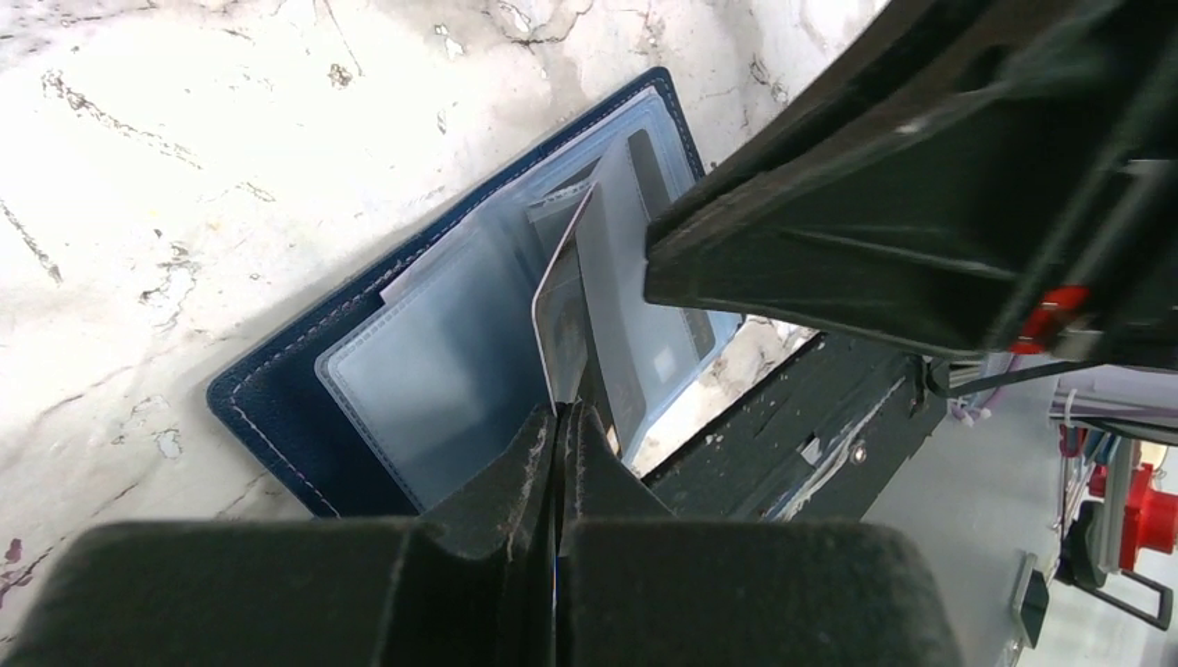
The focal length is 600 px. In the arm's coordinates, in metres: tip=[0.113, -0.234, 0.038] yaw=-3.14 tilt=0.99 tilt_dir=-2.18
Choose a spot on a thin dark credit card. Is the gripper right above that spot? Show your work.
Thin dark credit card: at (561, 299)
Going straight down, the gripper lands at: (504, 399)
Error right in the picture ≈ 0.005 m
Error up in the picture ≈ 0.028 m
Picture right, in the arm's axes = (cos(yaw), sin(yaw)) = (cos(-3.14), sin(-3.14)) = (-1.000, -0.002)
Picture up, in the arm's axes = (-sin(yaw), cos(yaw)) = (0.002, -1.000)
Move = error right × picture right + error up × picture up = 0.005 × (-1.000, -0.002) + 0.028 × (0.002, -1.000) = (-0.005, -0.028) m
Goal = tip + move = (0.113, -0.234) + (-0.005, -0.028) = (0.108, -0.262) m
Length of the move = √((-0.005)² + (-0.028)²) = 0.028 m
Lined up (within 0.02 m)? 0.028 ≥ 0.02, so no
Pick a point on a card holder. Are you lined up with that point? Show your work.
Card holder: at (271, 403)
Going straight down, the gripper lands at: (504, 399)
Error right in the picture ≈ -0.060 m
Error up in the picture ≈ 0.007 m
Picture right, in the arm's axes = (cos(yaw), sin(yaw)) = (cos(-3.14), sin(-3.14)) = (-1.000, -0.002)
Picture up, in the arm's axes = (-sin(yaw), cos(yaw)) = (0.002, -1.000)
Move = error right × picture right + error up × picture up = -0.060 × (-1.000, -0.002) + 0.007 × (0.002, -1.000) = (0.060, -0.007) m
Goal = tip + move = (0.113, -0.234) + (0.060, -0.007) = (0.173, -0.241) m
Length of the move = √(0.060² + (-0.007)²) = 0.060 m
Lined up (within 0.02 m)? 0.060 ≥ 0.02, so no
